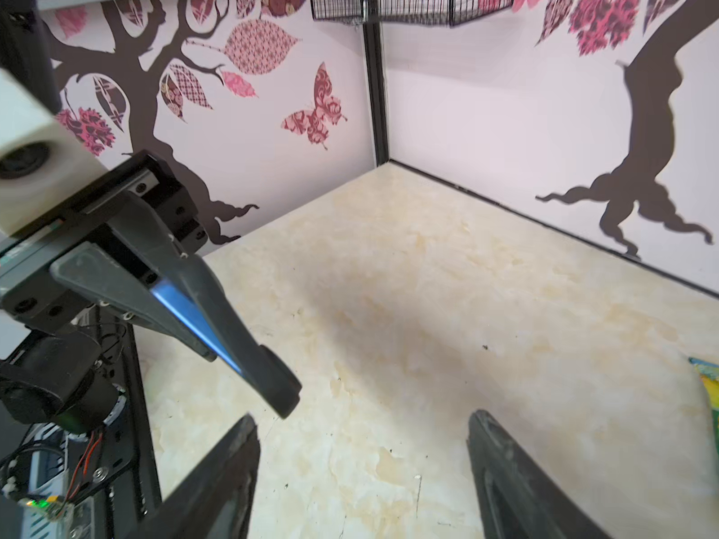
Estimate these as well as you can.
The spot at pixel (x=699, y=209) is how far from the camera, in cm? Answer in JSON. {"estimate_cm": 43.6}
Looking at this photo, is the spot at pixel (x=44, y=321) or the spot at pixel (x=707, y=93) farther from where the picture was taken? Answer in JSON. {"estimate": "spot at pixel (x=707, y=93)"}
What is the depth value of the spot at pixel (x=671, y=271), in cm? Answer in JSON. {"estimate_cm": 48.7}
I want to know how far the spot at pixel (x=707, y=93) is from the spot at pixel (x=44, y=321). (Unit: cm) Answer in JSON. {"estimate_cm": 69.9}
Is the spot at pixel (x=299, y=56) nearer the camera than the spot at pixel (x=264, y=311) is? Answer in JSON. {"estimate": false}
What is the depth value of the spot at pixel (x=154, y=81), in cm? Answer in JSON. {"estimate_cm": 54.1}
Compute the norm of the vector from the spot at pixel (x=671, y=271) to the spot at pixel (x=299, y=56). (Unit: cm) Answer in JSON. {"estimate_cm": 80.9}
